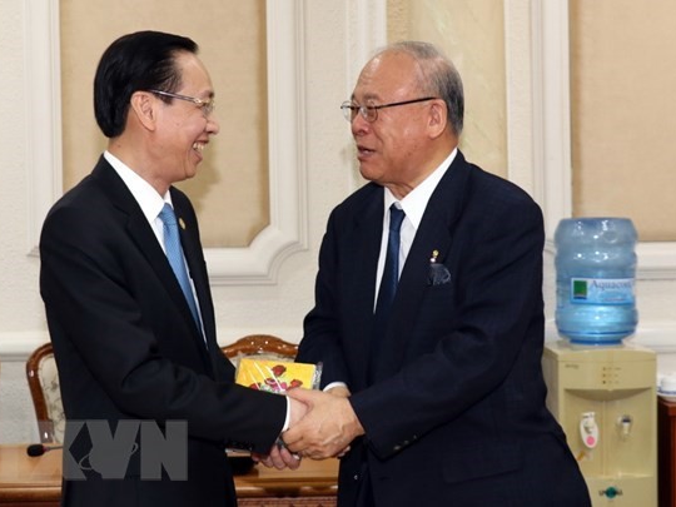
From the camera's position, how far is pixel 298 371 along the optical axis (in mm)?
2801

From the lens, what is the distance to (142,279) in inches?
93.6

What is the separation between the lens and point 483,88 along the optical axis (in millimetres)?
4916

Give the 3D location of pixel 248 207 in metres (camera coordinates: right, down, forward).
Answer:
(-0.41, -0.21, 5.21)

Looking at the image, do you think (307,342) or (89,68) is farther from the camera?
(89,68)

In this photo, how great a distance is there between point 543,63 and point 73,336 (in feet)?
10.7

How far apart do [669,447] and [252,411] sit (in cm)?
259

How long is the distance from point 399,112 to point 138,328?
885mm

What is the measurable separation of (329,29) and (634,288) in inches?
69.8

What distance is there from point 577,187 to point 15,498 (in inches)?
117

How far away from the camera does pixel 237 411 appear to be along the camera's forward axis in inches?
98.3

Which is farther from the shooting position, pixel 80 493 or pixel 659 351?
pixel 659 351

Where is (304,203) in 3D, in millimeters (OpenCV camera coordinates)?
(-152, -229, 5193)

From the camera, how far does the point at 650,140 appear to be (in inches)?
202

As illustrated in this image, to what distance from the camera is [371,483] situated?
8.48 ft

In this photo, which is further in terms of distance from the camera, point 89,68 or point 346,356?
point 89,68

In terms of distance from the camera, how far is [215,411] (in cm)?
245

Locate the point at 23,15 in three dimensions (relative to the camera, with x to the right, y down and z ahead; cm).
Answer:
(-143, -108, 513)

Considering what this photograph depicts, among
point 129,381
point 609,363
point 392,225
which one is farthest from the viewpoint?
point 609,363

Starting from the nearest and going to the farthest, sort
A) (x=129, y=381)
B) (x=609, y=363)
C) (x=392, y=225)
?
1. (x=129, y=381)
2. (x=392, y=225)
3. (x=609, y=363)

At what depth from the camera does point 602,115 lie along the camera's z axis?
5.14 meters

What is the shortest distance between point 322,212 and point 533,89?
110 cm

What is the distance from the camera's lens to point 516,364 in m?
2.59
